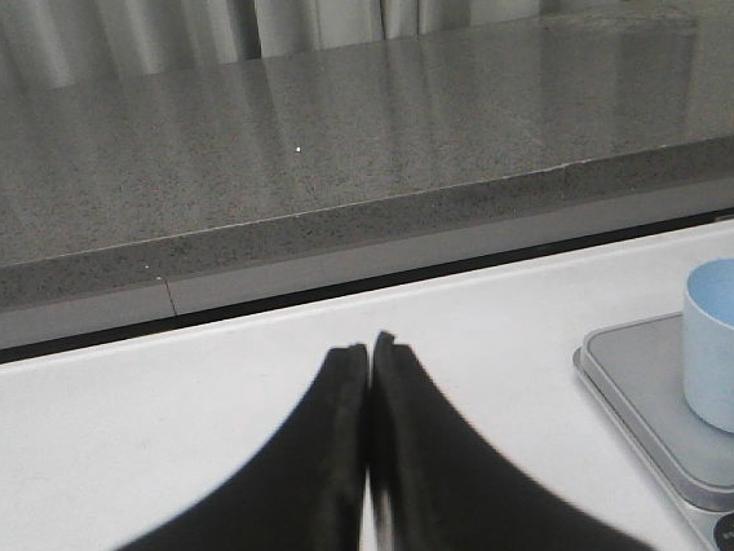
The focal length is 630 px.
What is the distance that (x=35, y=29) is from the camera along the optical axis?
96.9cm

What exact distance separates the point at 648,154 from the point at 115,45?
0.85 m

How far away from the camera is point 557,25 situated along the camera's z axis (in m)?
1.03

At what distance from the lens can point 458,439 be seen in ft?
0.27

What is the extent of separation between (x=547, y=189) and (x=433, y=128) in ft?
0.54

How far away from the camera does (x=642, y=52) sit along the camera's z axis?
2.761ft

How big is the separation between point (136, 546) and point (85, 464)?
44.9cm

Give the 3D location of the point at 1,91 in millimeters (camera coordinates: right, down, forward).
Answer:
(-590, -298, 1019)

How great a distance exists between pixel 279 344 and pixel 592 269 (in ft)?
0.97

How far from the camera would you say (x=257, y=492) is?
7.1cm

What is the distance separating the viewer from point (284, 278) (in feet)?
1.91

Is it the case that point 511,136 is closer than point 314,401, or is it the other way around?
point 314,401

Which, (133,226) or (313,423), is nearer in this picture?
(313,423)

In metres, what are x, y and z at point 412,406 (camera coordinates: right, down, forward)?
(0.007, 0.019, 0.093)

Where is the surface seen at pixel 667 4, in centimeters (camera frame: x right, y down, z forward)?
(51.4, -46.3, 106.9)

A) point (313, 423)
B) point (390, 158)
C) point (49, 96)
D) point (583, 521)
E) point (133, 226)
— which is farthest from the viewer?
point (49, 96)

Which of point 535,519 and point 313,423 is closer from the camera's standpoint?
point 535,519

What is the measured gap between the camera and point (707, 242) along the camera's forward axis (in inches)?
23.99

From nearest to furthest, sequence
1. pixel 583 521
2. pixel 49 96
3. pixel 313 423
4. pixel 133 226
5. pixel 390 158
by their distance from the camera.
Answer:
pixel 583 521 → pixel 313 423 → pixel 133 226 → pixel 390 158 → pixel 49 96

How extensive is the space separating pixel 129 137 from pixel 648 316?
1.998 ft

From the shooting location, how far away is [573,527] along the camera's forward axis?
64mm

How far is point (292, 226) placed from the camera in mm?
550

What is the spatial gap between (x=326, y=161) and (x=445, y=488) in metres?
0.59
